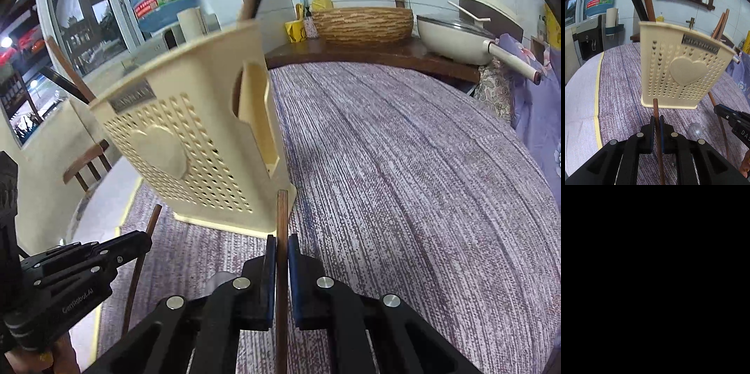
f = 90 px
The distance between the camera and the cream plastic utensil holder located at [682, 71] comes out to 4.4 inches.
In this photo, of the point at [685, 60] and the metal spoon located at [695, 131], the one closer to the camera is the point at [685, 60].
The round table located at [585, 88] is at a depth of 7.4 inches.
Of the brown wooden chopstick located at [656, 114] and the point at [621, 122], the one farther from the camera is the point at [621, 122].
Along the camera's viewing axis, the point at [731, 90] is 11.1 inches out.
The distance between the camera and the point at [592, 64] comes out to 10.4 inches.
